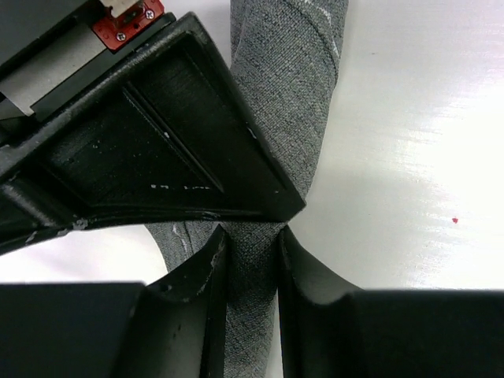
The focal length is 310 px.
[request] the cloth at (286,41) less than 5.6 inches from the end effector fingertips
A) Yes B) No
[reply] A) Yes
